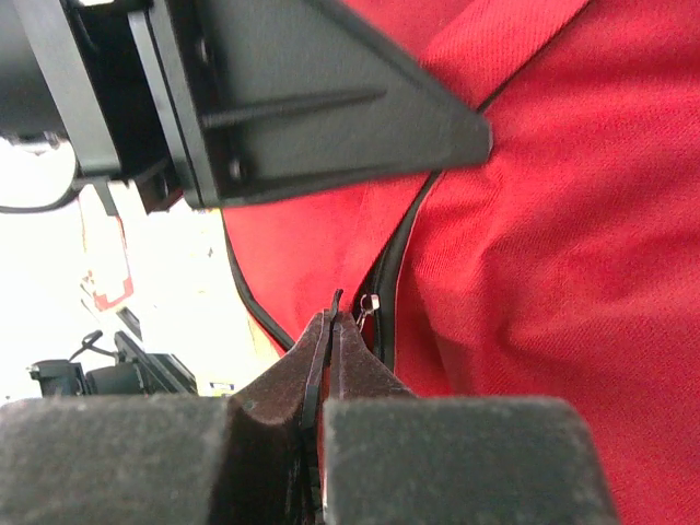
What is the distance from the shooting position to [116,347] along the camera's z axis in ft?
2.02

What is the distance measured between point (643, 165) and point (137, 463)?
130mm

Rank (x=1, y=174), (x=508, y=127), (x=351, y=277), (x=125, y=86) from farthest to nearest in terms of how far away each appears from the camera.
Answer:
(x=1, y=174) > (x=351, y=277) > (x=508, y=127) > (x=125, y=86)

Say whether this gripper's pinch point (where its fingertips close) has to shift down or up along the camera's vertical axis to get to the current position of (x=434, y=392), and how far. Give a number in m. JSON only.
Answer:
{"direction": "down", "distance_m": 0.027}

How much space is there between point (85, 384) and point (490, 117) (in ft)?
1.86

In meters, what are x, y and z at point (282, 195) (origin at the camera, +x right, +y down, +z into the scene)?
(-0.020, -0.020, 0.123)

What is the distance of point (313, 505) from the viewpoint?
0.239 ft

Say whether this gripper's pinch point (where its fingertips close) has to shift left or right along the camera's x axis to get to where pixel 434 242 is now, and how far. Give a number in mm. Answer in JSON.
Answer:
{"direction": "right", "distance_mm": 34}

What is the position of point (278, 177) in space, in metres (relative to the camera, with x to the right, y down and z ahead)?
(-0.022, -0.026, 0.127)

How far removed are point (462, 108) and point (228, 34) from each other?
6.5cm

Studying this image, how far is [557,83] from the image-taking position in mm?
118

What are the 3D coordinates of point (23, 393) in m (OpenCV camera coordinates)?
(-0.347, 0.134, 0.445)

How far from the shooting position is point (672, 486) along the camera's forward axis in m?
0.12

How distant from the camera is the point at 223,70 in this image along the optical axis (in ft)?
0.37

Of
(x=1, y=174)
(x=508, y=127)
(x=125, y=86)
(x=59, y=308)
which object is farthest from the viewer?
(x=59, y=308)

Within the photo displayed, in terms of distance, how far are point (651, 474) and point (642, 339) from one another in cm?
4.0

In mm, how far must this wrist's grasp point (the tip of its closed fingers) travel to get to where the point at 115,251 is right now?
516

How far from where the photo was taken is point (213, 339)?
1.228 ft

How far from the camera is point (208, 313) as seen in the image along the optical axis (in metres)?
0.38

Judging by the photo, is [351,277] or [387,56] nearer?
[387,56]

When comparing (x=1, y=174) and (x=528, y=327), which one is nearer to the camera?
(x=528, y=327)

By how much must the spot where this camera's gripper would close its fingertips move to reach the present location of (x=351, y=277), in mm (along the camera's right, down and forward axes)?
(5, -15, 8)

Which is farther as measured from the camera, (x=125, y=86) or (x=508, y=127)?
(x=508, y=127)

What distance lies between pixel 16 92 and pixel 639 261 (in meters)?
0.17

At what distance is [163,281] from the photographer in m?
0.47

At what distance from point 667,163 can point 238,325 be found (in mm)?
294

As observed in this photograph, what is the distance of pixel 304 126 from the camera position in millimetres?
121
